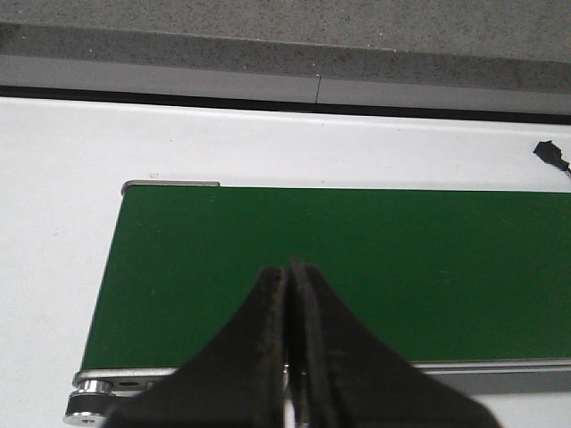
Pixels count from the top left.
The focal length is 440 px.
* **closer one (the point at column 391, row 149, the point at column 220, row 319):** point at column 220, row 319
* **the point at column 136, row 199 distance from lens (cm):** 35
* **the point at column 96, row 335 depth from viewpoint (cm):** 28
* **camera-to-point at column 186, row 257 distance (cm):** 32
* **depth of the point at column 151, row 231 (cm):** 34
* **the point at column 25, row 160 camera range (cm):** 46
